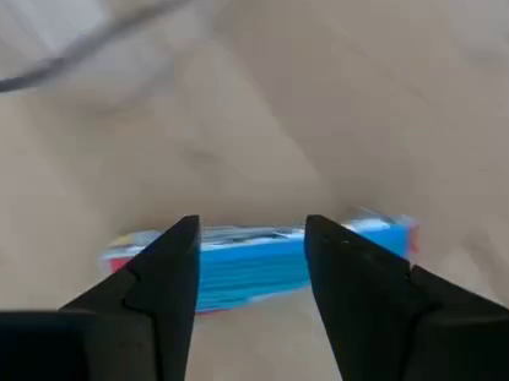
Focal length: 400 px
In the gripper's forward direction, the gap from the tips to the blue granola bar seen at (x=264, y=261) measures 45 mm.
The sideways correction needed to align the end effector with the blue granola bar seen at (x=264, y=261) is 9 mm right.
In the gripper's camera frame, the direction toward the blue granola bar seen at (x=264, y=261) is down.
